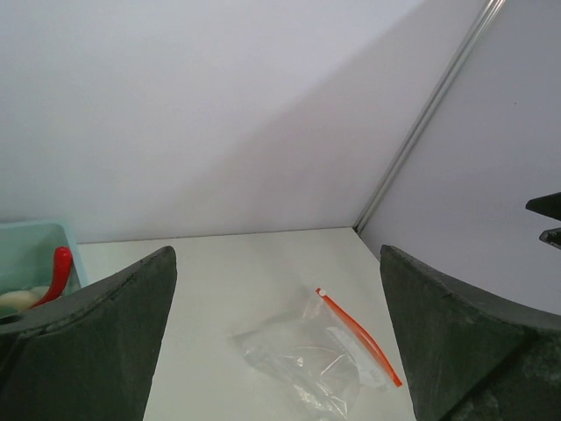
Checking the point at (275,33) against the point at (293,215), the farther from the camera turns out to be the point at (293,215).
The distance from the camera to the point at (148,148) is 68.9 centimetres.
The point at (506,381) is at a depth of 6.7 centimetres.
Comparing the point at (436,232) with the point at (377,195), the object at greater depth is the point at (377,195).
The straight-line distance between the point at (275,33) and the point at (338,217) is 65.0 centimetres.
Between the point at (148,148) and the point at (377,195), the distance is 73.9 centimetres.
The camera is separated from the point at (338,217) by 114.6 centimetres.
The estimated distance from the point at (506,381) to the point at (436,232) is 98.9 centimetres.
